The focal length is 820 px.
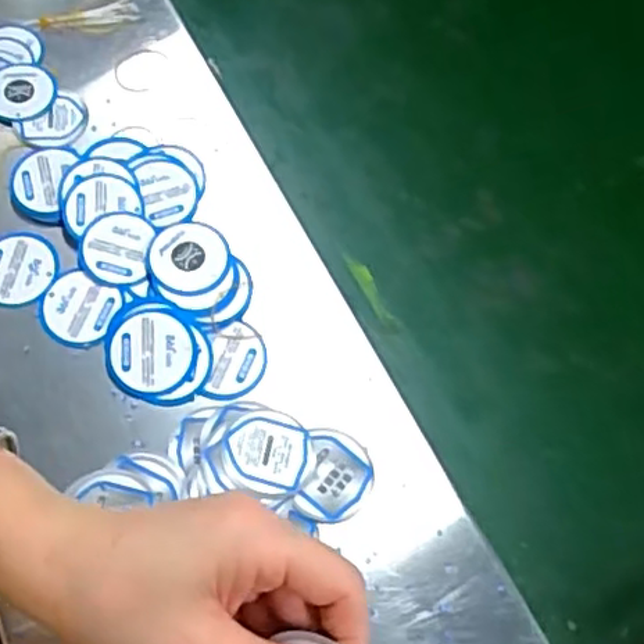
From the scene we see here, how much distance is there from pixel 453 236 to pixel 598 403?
12.9 cm

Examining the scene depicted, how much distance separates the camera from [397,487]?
442mm

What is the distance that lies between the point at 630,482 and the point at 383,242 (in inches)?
7.62

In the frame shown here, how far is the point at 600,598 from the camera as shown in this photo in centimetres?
46.3

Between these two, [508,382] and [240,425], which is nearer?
[240,425]

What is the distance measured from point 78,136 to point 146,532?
313mm

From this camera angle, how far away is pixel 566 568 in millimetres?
468

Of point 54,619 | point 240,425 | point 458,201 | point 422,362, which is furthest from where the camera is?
point 458,201

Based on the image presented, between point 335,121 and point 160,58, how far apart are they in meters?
0.127

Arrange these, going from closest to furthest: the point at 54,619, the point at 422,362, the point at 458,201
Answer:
the point at 54,619 → the point at 422,362 → the point at 458,201

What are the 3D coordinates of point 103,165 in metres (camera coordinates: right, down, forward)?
(-0.136, -0.097, 0.486)

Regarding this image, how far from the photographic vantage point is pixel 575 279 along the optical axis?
53.7 centimetres

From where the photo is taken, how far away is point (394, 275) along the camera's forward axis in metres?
0.529

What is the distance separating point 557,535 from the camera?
47.3 centimetres

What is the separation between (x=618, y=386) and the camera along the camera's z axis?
515mm

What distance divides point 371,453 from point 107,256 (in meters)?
0.186

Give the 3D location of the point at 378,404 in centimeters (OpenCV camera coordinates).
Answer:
(2.8, 4.4, 46.4)

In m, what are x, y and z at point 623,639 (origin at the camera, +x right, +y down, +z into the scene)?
(0.147, 0.157, 0.456)

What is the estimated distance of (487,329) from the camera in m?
0.516

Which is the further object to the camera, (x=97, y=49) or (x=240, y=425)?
(x=97, y=49)

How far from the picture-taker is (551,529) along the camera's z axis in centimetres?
47.5

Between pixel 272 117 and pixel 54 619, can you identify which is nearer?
pixel 54 619

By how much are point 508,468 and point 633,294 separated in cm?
14.2
